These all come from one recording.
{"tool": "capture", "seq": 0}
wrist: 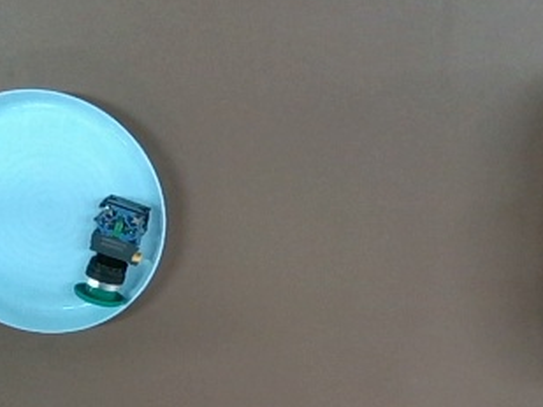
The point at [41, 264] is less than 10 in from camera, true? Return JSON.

{"estimate": false}

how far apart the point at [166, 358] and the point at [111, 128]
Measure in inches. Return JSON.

{"estimate_in": 7}

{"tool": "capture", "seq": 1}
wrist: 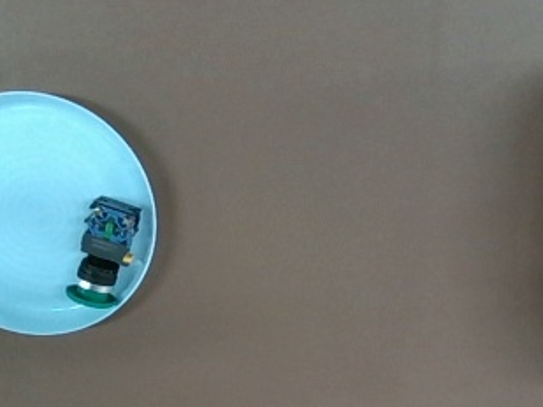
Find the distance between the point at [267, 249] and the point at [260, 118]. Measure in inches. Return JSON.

{"estimate_in": 4}

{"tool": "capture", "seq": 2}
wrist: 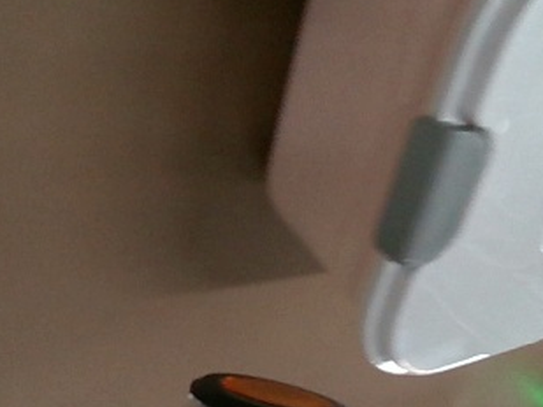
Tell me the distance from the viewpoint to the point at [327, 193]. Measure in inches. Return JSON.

{"estimate_in": 14}

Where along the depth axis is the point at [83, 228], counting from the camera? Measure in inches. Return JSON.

{"estimate_in": 15}

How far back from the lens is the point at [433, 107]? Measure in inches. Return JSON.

{"estimate_in": 11}

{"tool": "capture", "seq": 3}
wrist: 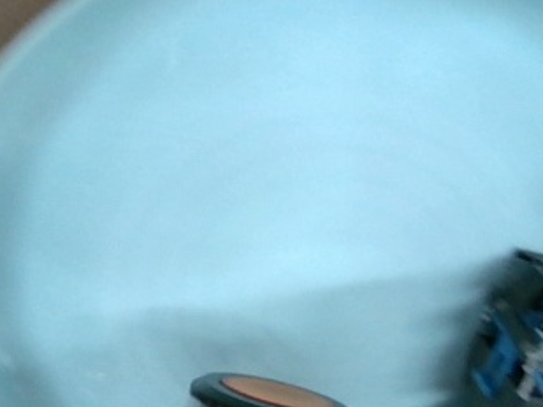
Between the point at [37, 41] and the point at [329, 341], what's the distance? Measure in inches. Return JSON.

{"estimate_in": 4}

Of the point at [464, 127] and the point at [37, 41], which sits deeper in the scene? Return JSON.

{"estimate": "point at [464, 127]"}

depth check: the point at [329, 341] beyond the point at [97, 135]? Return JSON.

{"estimate": true}

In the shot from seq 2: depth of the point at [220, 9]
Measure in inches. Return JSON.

{"estimate_in": 14}

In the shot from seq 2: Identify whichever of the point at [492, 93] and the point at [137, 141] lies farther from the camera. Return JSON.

{"estimate": "point at [137, 141]"}

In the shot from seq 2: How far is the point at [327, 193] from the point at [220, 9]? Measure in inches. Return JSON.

{"estimate_in": 4}

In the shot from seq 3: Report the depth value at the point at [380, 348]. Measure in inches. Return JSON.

{"estimate_in": 7}

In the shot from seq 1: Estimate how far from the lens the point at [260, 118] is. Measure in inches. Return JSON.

{"estimate_in": 20}

